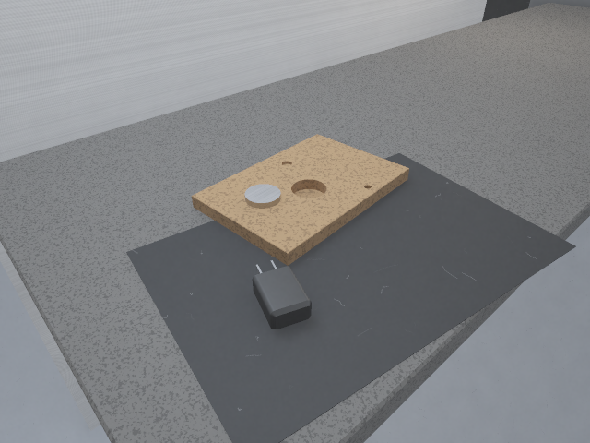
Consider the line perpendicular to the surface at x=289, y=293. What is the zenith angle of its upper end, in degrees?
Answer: 0
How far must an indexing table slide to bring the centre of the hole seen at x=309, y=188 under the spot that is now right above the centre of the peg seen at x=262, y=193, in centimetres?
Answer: 5
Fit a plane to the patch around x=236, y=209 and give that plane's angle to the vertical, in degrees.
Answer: 90
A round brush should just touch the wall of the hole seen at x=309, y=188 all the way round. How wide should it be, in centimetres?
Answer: 4
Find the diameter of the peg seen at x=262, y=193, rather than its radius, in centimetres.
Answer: 4
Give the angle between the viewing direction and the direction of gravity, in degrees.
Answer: 54
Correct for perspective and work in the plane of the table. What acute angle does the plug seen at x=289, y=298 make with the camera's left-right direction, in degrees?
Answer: 67
